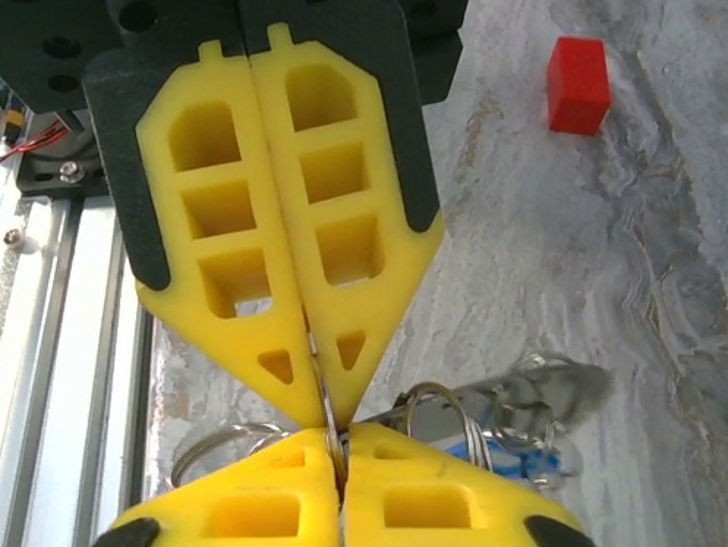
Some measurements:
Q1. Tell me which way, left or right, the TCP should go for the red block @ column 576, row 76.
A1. It's right for the red block @ column 576, row 76.

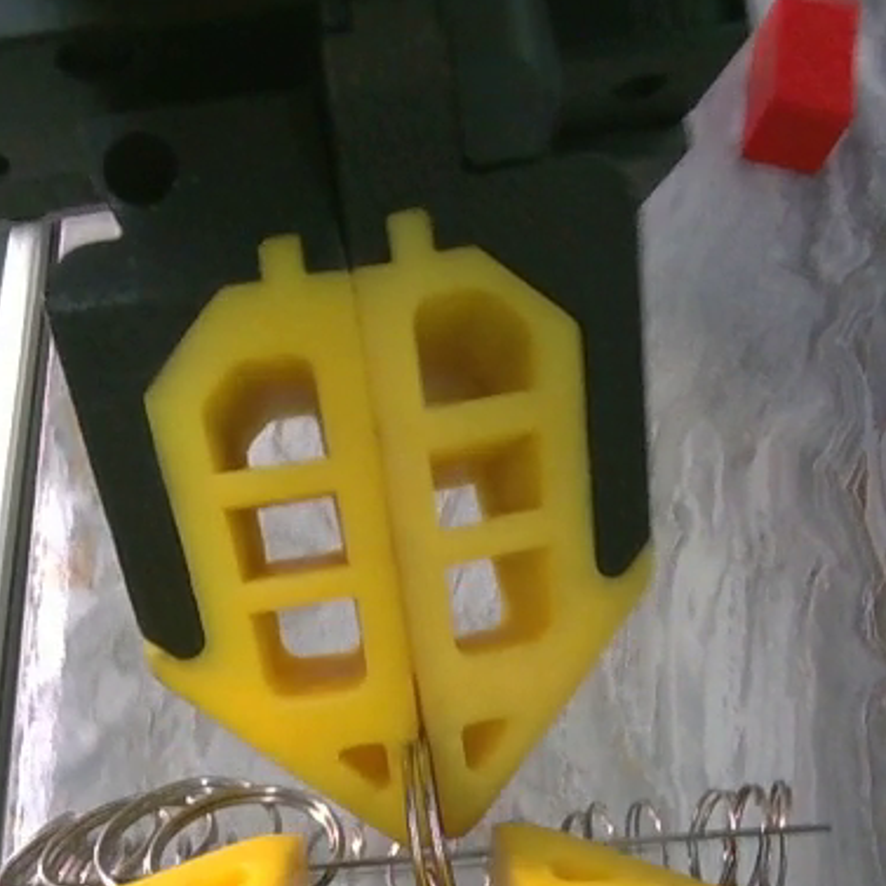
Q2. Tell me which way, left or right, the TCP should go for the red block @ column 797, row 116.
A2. It's right for the red block @ column 797, row 116.

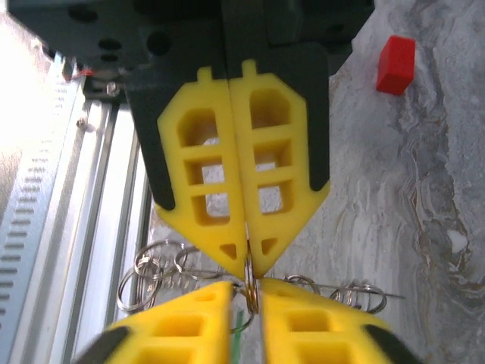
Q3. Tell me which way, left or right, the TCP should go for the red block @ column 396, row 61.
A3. It's right for the red block @ column 396, row 61.

